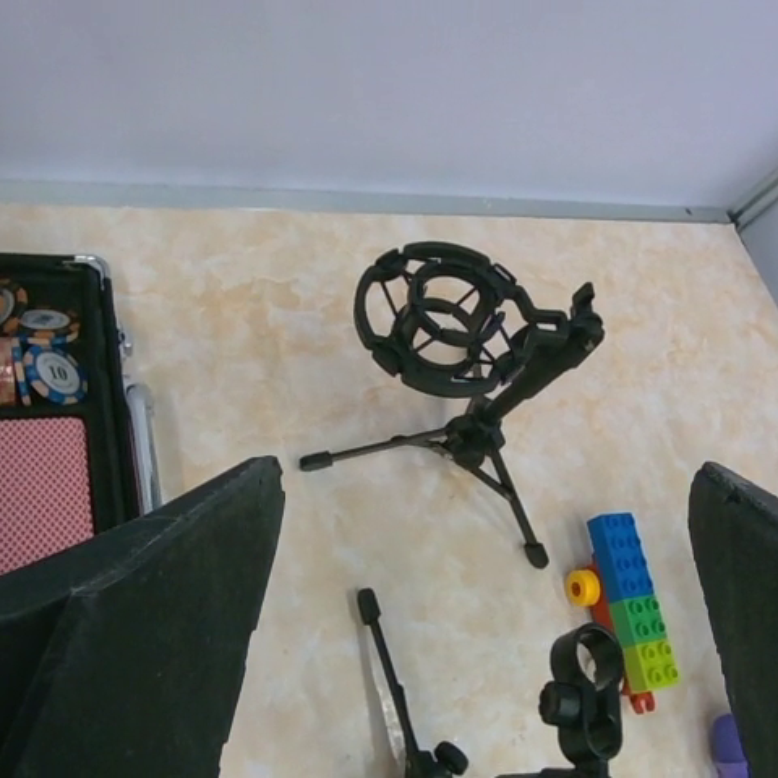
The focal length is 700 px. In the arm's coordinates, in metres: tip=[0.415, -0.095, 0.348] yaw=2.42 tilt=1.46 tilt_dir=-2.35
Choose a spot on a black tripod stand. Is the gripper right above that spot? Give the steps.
Black tripod stand: at (555, 341)
Spot straight below the gripper: (215, 705)
Offset right in the image: about 0.119 m
Offset up in the image: about 0.172 m
Image right, in the arm's axes = (cos(yaw), sin(yaw)) = (cos(2.42), sin(2.42)) = (-0.751, 0.661)
Image up, in the arm's axes = (-sin(yaw), cos(yaw)) = (-0.661, -0.751)
Move = offset right * image right + offset up * image up = 0.119 * (-0.751, 0.661) + 0.172 * (-0.661, -0.751) = (-0.203, -0.051) m
Goal = tip + move = (0.415, -0.095) + (-0.203, -0.051) = (0.212, -0.146) m
Distance to move = sqrt((-0.203)^2 + (-0.051)^2) = 0.209 m
Lined up (within 0.02 m)? 0.209 >= 0.02, so no
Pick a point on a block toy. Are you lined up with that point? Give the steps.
Block toy: at (611, 584)
Spot straight below the gripper: (215, 705)
Offset right in the image: about 0.261 m
Offset up in the image: about 0.097 m
Image right, in the arm's axes = (cos(yaw), sin(yaw)) = (cos(2.42), sin(2.42)) = (-0.751, 0.661)
Image up, in the arm's axes = (-sin(yaw), cos(yaw)) = (-0.661, -0.751)
Move = offset right * image right + offset up * image up = 0.261 * (-0.751, 0.661) + 0.097 * (-0.661, -0.751) = (-0.260, 0.100) m
Goal = tip + move = (0.415, -0.095) + (-0.260, 0.100) = (0.155, 0.005) m
Distance to move = sqrt((-0.260)^2 + 0.100^2) = 0.279 m
Lined up (within 0.02 m)? 0.279 >= 0.02, so no
